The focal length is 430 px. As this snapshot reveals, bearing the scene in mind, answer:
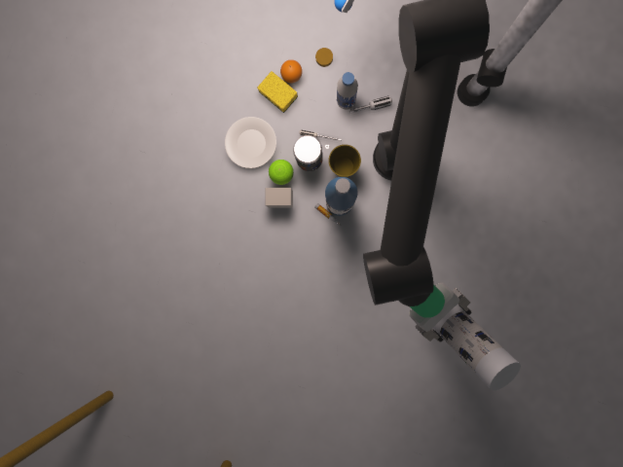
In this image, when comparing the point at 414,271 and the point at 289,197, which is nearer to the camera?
the point at 414,271

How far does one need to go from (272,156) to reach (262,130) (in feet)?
0.261

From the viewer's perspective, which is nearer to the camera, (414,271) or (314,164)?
(414,271)

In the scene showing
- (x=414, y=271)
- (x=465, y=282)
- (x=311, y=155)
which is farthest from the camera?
(x=465, y=282)

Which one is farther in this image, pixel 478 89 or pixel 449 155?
pixel 449 155

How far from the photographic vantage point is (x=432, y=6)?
592mm

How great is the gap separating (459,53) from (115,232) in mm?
1003

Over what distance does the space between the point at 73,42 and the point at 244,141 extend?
1.913 feet

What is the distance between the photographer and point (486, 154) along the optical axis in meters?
1.169

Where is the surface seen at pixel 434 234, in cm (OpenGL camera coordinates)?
(33.6, -0.4, -116.6)

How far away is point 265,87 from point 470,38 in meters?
0.685

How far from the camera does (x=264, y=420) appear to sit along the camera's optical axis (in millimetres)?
1166

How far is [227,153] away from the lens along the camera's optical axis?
1.183 m

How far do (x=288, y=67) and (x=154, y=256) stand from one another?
25.12 inches

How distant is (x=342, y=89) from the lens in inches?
42.36

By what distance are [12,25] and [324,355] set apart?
1.309 metres

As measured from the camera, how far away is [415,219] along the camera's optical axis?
695 millimetres

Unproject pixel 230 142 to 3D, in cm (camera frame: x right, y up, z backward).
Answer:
(-22.6, 25.3, -118.9)

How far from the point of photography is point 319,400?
1.162m

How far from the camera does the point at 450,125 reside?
117.7cm

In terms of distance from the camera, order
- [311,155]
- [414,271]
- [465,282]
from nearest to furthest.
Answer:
1. [414,271]
2. [311,155]
3. [465,282]

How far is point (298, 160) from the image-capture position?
108.3 centimetres

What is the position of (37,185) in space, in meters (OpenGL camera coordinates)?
(-0.784, 0.138, -1.221)
